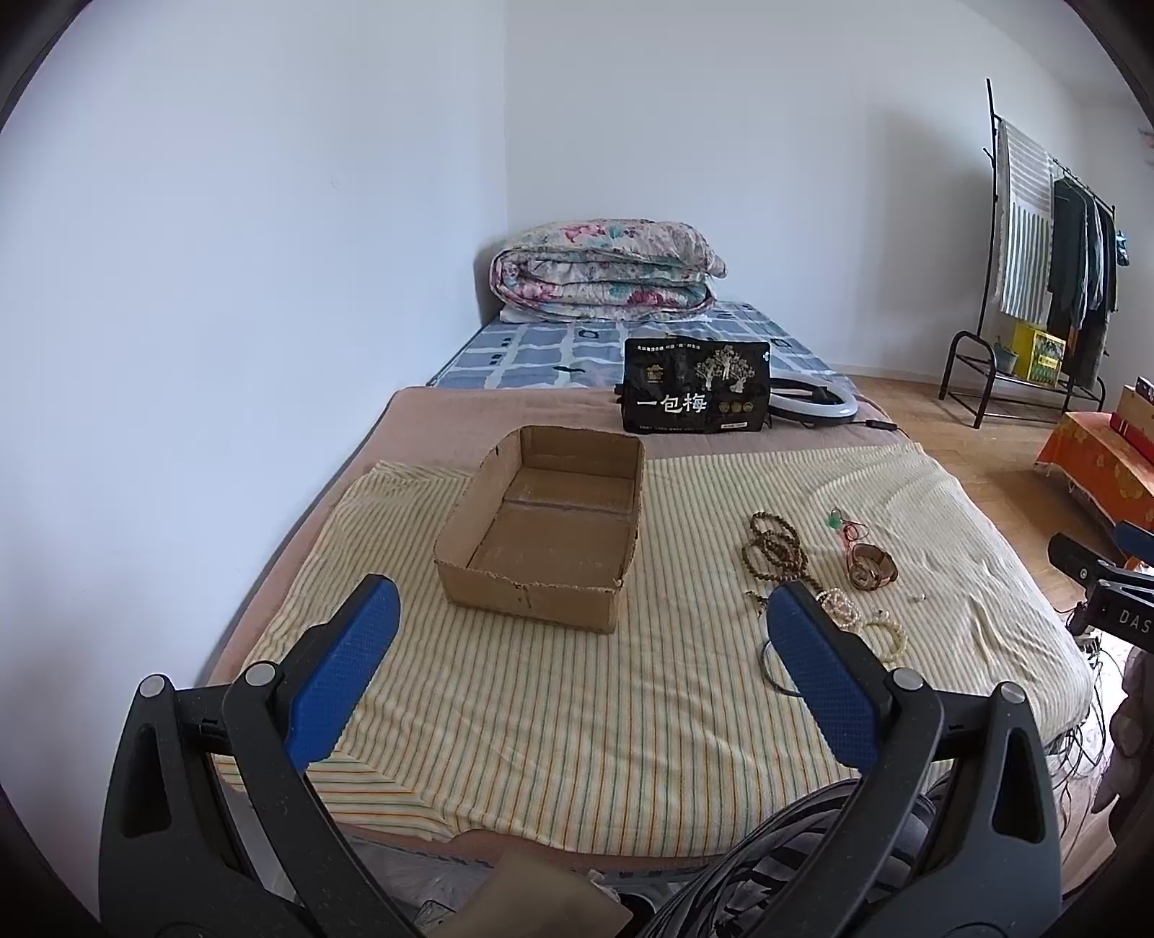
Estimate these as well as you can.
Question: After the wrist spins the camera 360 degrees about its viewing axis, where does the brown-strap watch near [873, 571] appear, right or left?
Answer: right

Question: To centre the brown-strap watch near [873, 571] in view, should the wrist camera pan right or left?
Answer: right

